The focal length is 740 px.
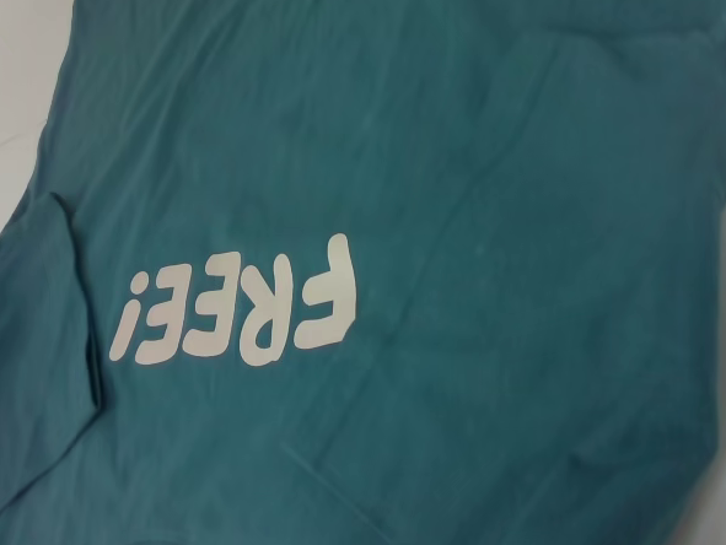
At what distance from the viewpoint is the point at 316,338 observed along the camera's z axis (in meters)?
0.32

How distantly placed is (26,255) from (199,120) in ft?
0.56

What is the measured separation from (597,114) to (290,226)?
15.0cm

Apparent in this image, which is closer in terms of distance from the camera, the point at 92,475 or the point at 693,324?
the point at 693,324

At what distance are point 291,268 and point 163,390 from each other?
0.315ft

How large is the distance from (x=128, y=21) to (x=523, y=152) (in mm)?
378

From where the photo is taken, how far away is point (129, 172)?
46.8 cm

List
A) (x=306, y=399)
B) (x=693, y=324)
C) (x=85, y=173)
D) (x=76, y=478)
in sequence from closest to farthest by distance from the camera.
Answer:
(x=693, y=324)
(x=306, y=399)
(x=76, y=478)
(x=85, y=173)

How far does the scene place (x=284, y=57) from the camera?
401mm

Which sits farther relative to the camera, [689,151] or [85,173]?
[85,173]

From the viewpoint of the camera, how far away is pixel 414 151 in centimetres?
31.3

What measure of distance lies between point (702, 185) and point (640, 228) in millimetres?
21

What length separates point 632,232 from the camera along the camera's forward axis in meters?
0.23

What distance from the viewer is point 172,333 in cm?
38.5

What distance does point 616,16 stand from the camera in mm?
270

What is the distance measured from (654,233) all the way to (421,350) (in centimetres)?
9.1

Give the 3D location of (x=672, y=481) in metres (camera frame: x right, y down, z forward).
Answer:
(0.084, 0.057, 0.205)

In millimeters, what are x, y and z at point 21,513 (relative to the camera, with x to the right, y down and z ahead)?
(-189, 134, 415)

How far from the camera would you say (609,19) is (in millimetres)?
271

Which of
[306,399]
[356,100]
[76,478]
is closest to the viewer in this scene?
[306,399]

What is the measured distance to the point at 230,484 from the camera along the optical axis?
1.047 feet

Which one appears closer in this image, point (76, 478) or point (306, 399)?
point (306, 399)

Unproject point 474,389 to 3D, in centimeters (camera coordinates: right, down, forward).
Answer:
(3.8, 4.0, 25.5)
